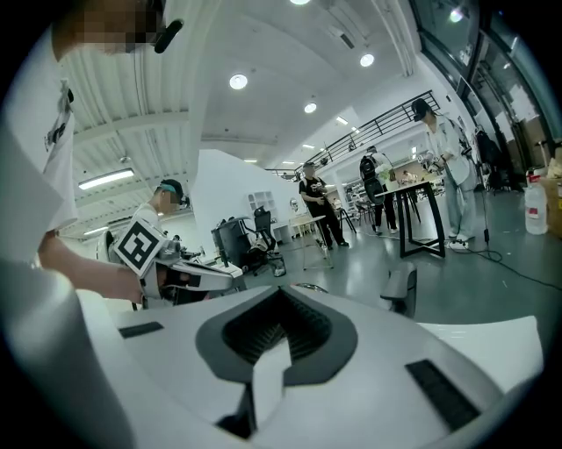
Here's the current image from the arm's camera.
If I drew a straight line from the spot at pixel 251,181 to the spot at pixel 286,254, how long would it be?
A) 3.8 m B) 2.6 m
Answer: B) 2.6 m
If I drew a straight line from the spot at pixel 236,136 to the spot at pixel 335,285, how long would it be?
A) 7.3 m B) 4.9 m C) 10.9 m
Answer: A) 7.3 m
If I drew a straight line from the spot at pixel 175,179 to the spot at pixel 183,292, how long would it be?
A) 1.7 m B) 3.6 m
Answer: B) 3.6 m
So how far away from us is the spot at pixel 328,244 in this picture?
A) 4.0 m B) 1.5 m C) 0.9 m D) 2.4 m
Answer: D) 2.4 m
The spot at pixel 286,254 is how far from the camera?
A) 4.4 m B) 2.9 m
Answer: B) 2.9 m
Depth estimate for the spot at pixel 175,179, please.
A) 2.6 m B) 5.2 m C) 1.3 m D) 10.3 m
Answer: A) 2.6 m
